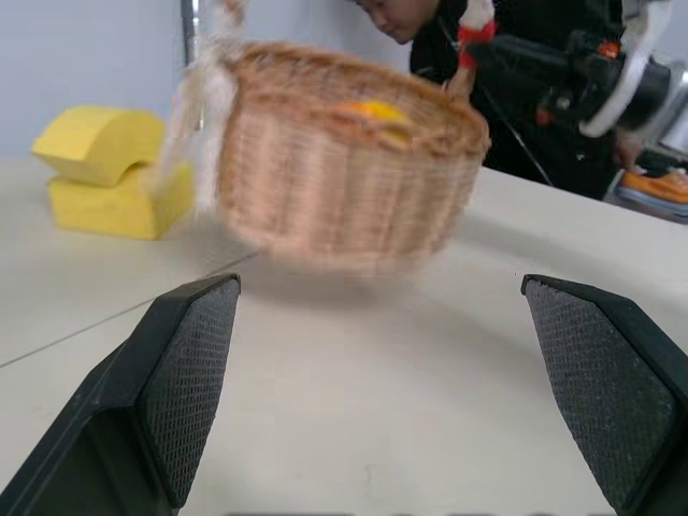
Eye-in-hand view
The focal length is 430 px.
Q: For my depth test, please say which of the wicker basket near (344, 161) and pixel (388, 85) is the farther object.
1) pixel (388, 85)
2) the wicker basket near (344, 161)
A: 1)
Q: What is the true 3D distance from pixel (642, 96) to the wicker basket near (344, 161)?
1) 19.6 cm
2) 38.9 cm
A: 1)
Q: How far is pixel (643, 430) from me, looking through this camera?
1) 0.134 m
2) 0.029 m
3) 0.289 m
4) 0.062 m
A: 4)
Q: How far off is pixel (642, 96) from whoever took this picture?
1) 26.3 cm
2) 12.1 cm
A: 1)
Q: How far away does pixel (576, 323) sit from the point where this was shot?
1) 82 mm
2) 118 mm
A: 1)
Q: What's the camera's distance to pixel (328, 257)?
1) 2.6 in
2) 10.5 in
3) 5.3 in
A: 2)
